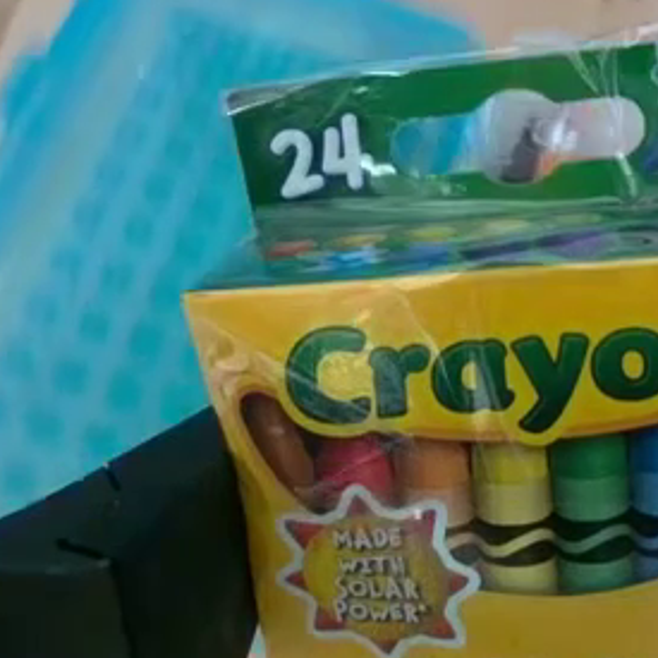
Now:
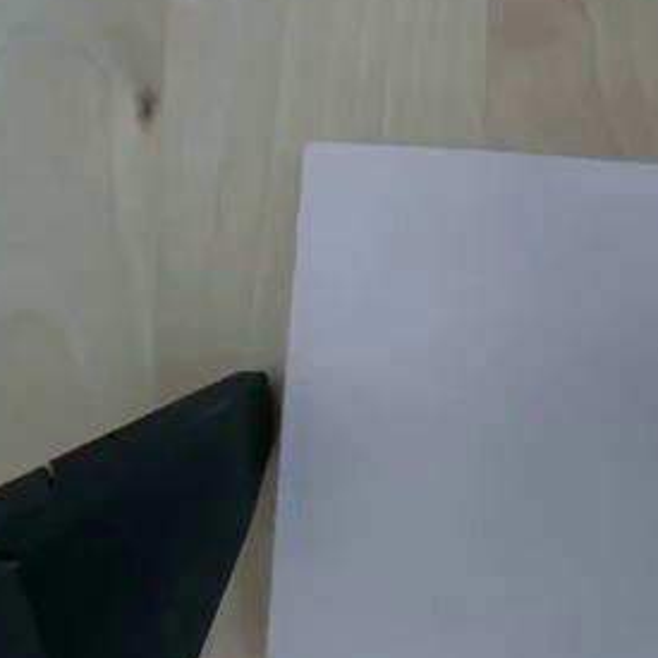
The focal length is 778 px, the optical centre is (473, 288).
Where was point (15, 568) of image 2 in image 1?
on the gripper
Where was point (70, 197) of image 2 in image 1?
out of view
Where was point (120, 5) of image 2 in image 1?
out of view
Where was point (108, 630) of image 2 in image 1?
on the gripper
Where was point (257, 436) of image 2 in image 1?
on the gripper
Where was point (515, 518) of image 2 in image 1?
out of view
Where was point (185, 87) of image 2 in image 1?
out of view
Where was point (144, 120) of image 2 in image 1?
out of view
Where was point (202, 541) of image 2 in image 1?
on the gripper
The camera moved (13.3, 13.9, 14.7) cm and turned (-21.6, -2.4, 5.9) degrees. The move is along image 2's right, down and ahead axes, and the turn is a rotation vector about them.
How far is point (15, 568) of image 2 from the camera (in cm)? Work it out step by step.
Same point in image 1: it moves with the camera, so can't triangulate
Estimated depth ≈ 6.0 cm
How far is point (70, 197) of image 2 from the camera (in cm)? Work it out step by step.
Same point in image 1: out of view, so can't triangulate
Estimated depth ≈ 10.7 cm
